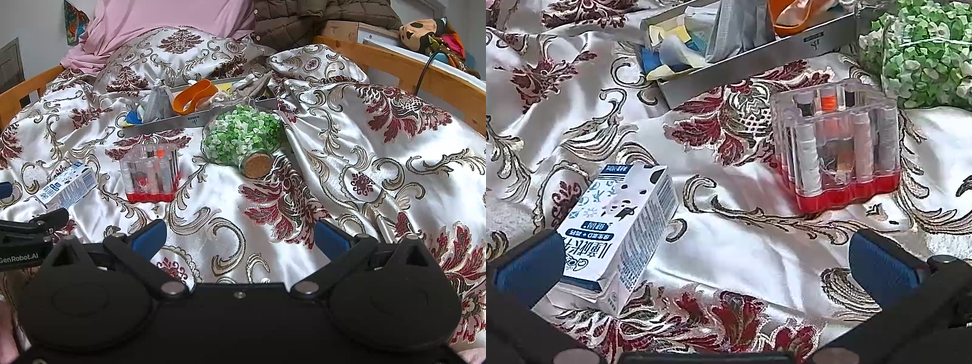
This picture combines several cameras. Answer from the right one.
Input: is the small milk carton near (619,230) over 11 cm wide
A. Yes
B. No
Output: B
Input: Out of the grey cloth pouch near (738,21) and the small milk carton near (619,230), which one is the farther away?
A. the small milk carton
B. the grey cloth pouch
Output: B
